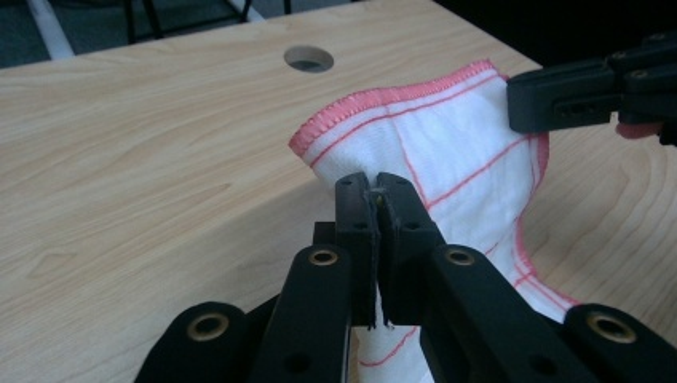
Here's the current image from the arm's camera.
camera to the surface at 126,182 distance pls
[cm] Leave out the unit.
21.9
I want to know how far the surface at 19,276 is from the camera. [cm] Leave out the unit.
17.4
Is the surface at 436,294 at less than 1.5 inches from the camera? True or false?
false
